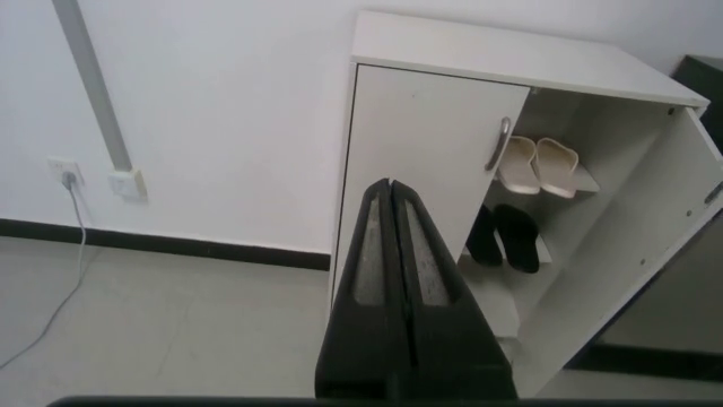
1. How far off is the spot at (696, 377) from whoever took this picture? Reply in plain English.
97.6 centimetres from the camera.
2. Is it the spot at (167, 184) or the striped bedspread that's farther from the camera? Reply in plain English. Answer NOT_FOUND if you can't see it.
NOT_FOUND
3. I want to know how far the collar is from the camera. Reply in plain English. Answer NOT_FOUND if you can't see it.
NOT_FOUND
4. Tell me which of the spot at (350, 133) and the spot at (698, 37) sits nearer to the lens. Reply in plain English.
Looks like the spot at (350, 133).
